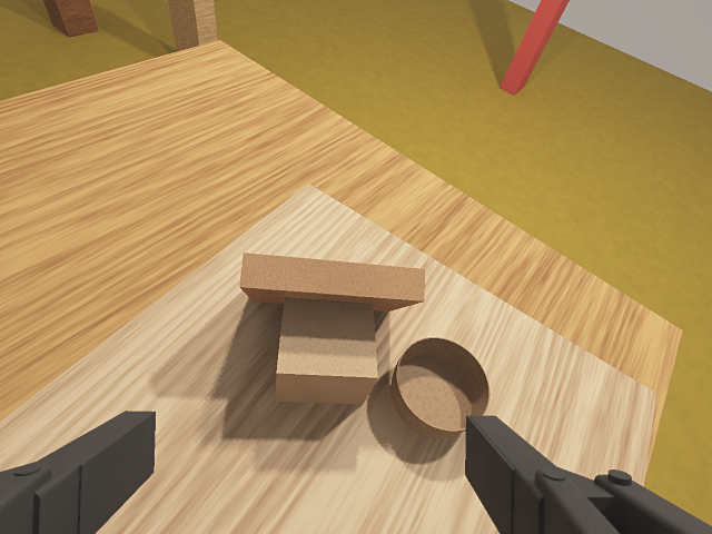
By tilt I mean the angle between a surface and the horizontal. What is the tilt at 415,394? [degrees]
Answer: 0°
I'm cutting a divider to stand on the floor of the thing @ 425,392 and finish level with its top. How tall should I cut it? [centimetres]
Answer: 3 cm
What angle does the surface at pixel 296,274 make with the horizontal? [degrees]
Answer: 27°
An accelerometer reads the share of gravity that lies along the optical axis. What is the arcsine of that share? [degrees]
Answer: 51°
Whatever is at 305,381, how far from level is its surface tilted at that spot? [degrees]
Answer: 90°
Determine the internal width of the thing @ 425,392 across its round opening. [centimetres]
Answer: 8 cm
